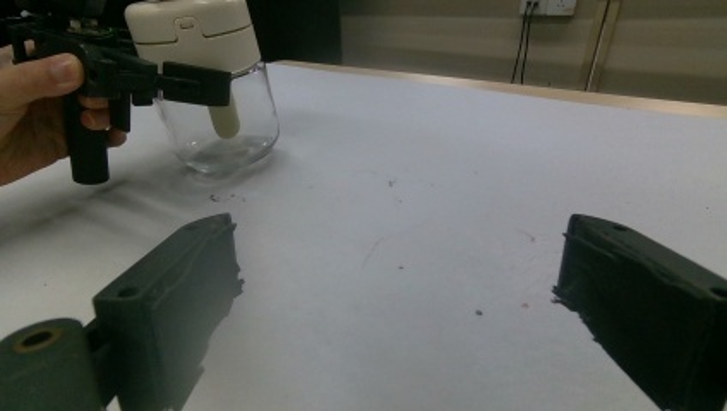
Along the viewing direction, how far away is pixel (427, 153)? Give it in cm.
About 30.6 cm from the camera.
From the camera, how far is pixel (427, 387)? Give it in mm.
Somewhere near 144 mm.
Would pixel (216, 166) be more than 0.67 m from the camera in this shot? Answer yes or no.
no
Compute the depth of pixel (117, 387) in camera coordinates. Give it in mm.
61 mm, roughly.
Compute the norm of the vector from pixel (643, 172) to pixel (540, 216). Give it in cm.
Just about 9.9 cm.
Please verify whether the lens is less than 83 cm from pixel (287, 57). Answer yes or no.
no
